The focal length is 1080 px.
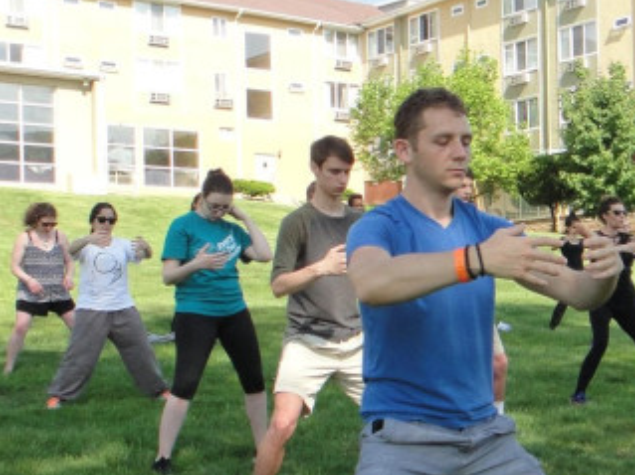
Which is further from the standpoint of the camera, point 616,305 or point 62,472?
point 616,305

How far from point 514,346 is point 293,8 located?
158 feet

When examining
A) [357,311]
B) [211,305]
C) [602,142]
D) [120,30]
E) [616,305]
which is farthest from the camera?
[120,30]

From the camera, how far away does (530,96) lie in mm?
55334

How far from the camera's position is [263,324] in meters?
17.5

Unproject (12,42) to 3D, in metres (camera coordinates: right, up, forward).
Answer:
(-13.84, 8.86, 53.11)

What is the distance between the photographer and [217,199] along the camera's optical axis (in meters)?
7.79

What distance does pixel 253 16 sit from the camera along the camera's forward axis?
58.3 m

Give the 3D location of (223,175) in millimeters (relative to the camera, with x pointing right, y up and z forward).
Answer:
(-628, 415, 7652)

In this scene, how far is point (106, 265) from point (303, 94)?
4910 cm

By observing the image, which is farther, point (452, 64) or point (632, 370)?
point (452, 64)

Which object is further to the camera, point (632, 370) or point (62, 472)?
point (632, 370)

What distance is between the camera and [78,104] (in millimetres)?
48342

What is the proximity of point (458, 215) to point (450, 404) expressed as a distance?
2.11 ft

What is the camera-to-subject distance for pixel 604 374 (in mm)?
12412

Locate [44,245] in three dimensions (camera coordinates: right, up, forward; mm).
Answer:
(-3129, -121, 13095)

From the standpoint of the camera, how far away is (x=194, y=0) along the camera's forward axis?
185ft

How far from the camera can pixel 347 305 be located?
20.3 ft

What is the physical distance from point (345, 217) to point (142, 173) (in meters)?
47.2

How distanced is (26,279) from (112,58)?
43573mm

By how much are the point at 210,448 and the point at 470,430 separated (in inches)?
210

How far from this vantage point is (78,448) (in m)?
8.49

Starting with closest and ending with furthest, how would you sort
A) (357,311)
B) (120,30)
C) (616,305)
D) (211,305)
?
1. (357,311)
2. (211,305)
3. (616,305)
4. (120,30)
